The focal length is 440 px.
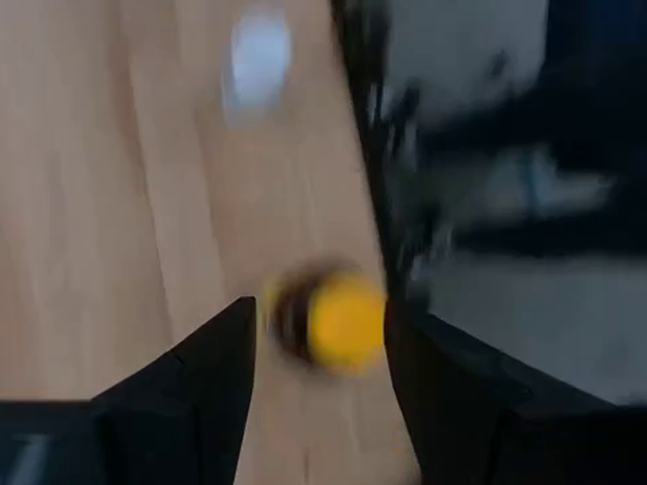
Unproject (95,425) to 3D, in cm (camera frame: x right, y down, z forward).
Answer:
(-1.8, 1.4, 3.3)

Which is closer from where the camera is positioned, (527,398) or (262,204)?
(527,398)

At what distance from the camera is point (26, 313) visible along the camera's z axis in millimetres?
297

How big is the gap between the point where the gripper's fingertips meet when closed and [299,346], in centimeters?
16.0

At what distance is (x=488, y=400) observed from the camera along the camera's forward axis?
6.5 cm

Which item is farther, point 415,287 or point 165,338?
point 415,287

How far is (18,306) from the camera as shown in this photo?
0.29 meters

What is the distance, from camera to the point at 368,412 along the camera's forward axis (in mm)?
395

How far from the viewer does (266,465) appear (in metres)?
0.35

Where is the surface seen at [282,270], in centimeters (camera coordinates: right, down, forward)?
(-3.6, 2.4, 37.8)

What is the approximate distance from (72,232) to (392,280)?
0.28 m

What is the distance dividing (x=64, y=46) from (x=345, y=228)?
27.8cm

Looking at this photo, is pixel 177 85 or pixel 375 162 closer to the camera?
pixel 177 85

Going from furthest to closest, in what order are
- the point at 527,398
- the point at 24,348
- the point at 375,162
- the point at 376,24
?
1. the point at 375,162
2. the point at 376,24
3. the point at 24,348
4. the point at 527,398

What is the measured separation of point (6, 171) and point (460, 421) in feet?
1.16

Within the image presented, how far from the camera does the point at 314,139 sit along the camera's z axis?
0.41m

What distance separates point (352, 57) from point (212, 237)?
0.21m

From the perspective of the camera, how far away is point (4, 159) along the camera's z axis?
0.993 feet

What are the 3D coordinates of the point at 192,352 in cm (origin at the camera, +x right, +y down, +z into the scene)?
(-2.2, 1.9, 7.2)

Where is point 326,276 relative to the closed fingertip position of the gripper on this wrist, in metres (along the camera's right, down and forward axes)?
(0.001, 0.001, 0.163)

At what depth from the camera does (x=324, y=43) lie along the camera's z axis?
1.382 feet

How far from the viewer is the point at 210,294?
1.152 ft

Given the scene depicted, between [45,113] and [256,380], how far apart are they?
26.9 cm

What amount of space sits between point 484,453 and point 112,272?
31.7 cm

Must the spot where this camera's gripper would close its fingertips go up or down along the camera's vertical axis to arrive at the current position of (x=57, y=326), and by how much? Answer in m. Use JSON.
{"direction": "down", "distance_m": 0.042}

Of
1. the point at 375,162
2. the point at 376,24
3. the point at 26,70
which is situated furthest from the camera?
the point at 375,162

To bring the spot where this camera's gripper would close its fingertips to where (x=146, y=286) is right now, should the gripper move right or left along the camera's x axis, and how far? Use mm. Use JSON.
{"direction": "left", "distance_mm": 140}
